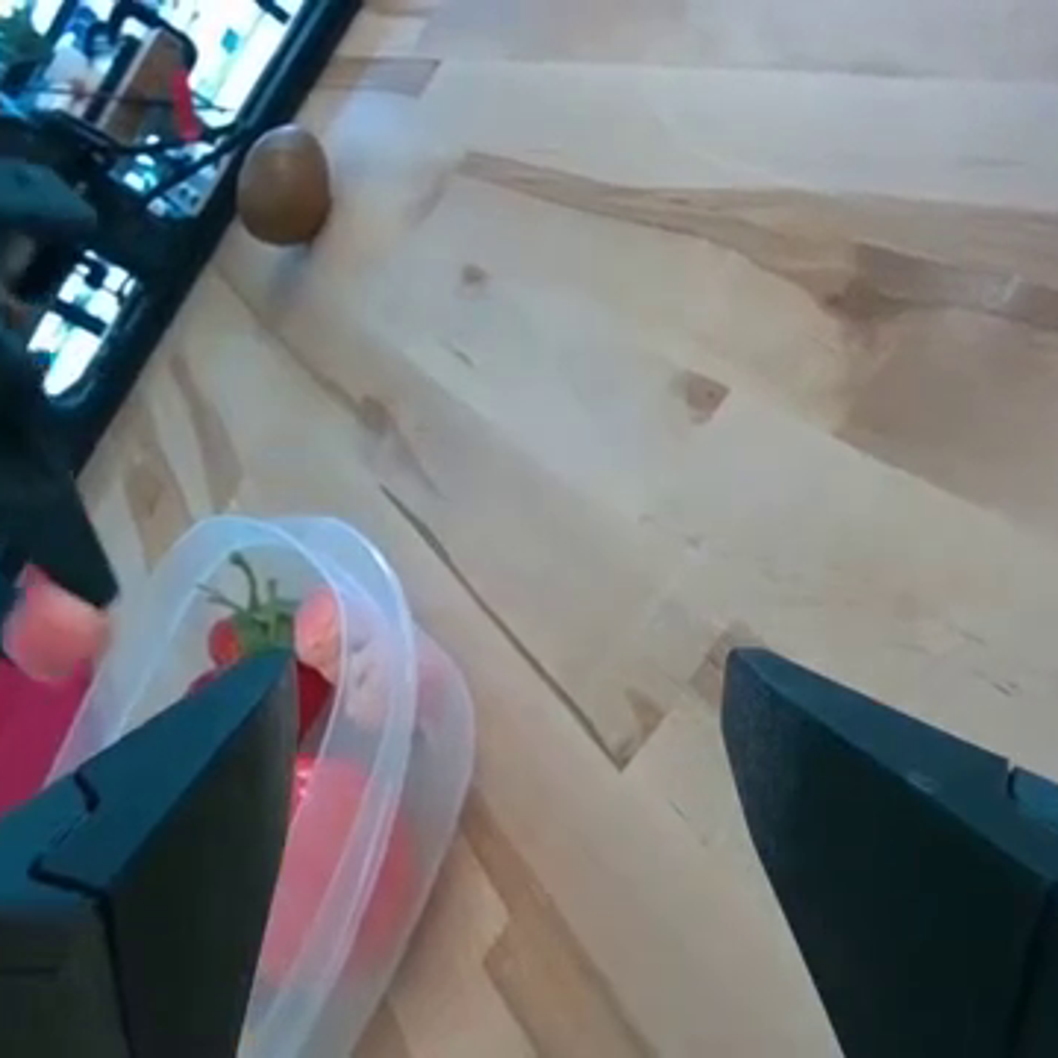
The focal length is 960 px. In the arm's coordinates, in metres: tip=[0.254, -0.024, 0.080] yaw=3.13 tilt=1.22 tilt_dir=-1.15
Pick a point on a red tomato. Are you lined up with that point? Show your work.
Red tomato: at (336, 780)
Going straight down, the gripper lands at: (942, 869)
Offset right in the image ≈ -0.106 m
Offset up in the image ≈ 0.035 m
Image right, in the arm's axes = (cos(yaw), sin(yaw)) = (cos(3.13), sin(3.13)) = (-1.000, 0.012)
Image up, in the arm's axes = (-sin(yaw), cos(yaw)) = (-0.012, -1.000)
Move = offset right · image right + offset up · image up = -0.106 · (-1.000, 0.012) + 0.035 · (-0.012, -1.000) = (0.106, -0.036) m
Goal = tip + move = (0.254, -0.024) + (0.106, -0.036) = (0.360, -0.060) m
Distance to move = √(0.106² + (-0.036)²) = 0.112 m
Lined up (within 0.02 m)? 0.112 ≥ 0.02, so no
